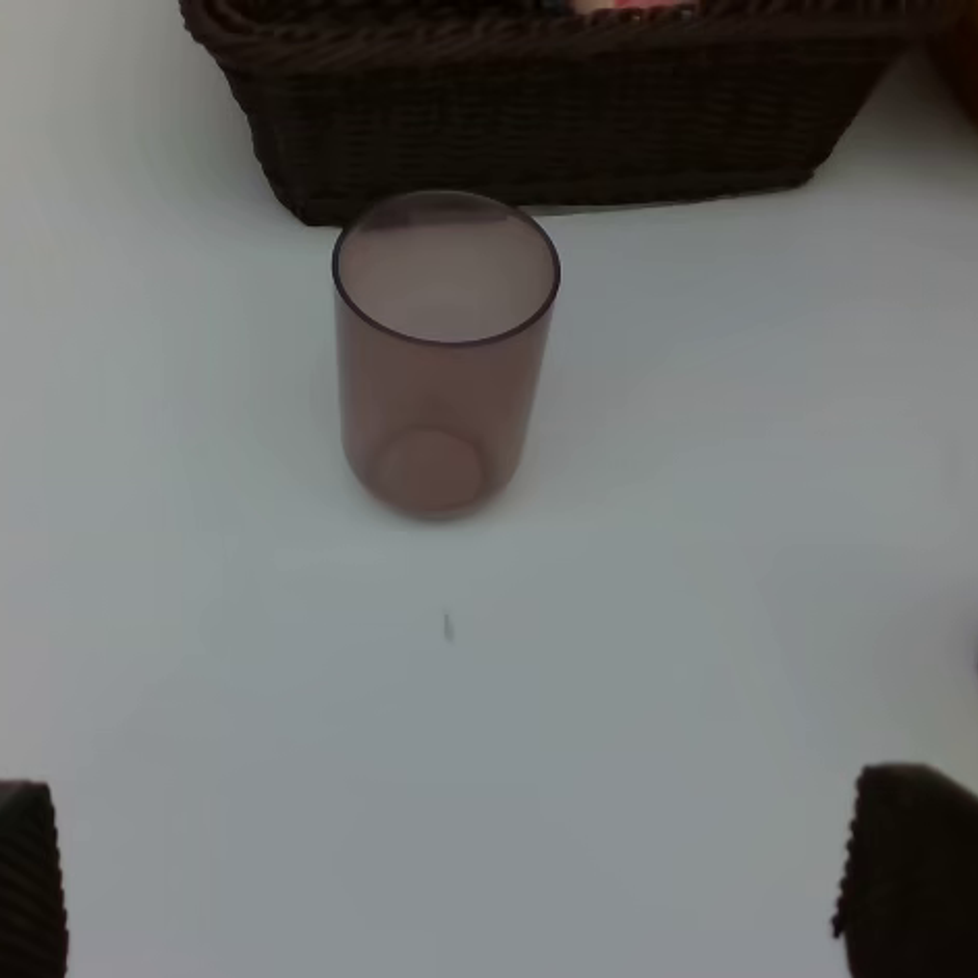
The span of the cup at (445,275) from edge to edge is 6.1 centimetres.
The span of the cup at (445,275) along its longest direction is 10.6 centimetres.
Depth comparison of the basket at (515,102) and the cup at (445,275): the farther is the basket.
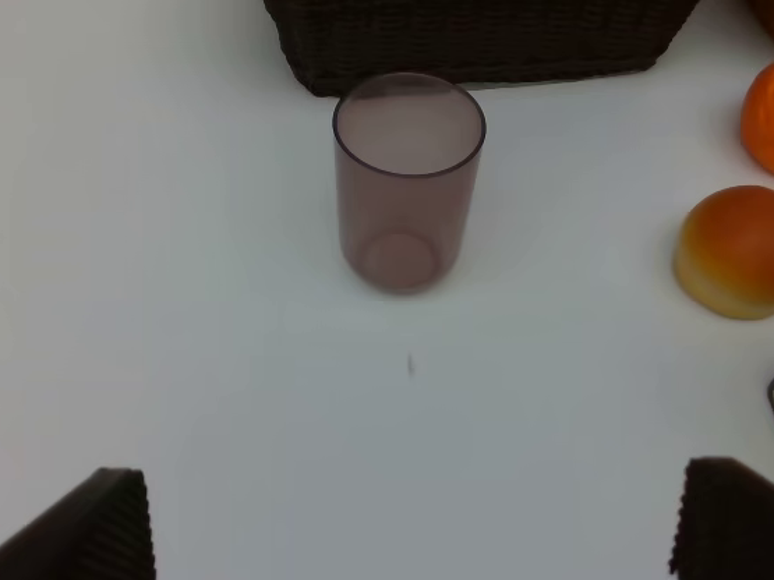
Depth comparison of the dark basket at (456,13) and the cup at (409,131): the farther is the dark basket.
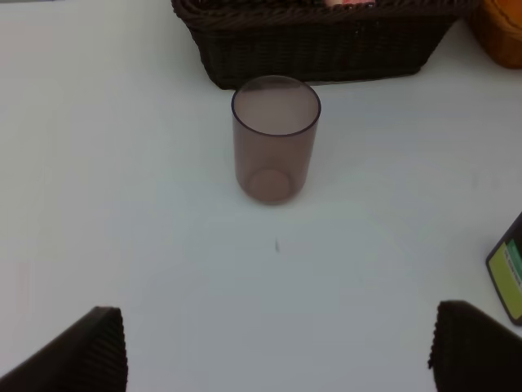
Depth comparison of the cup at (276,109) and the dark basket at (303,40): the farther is the dark basket.
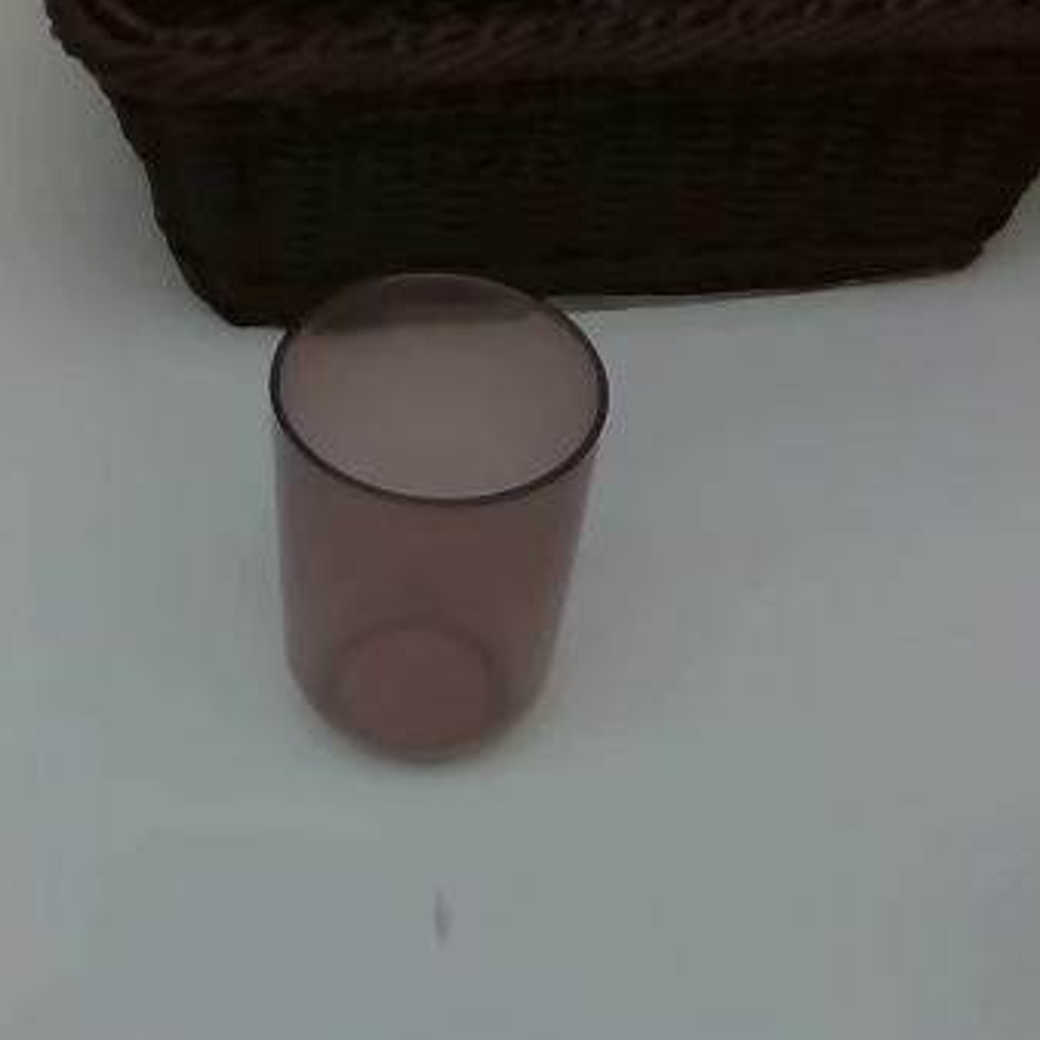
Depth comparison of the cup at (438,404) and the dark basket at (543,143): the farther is the dark basket.
